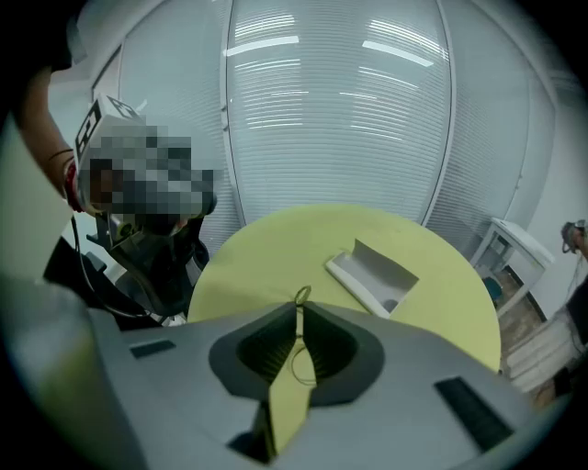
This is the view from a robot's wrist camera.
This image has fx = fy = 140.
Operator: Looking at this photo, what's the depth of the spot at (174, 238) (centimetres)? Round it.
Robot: 48 cm
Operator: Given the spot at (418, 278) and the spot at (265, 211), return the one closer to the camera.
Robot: the spot at (418, 278)
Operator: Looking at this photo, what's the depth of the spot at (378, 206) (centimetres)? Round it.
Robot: 69 cm
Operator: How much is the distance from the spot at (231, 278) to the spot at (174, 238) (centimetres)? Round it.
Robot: 43 cm
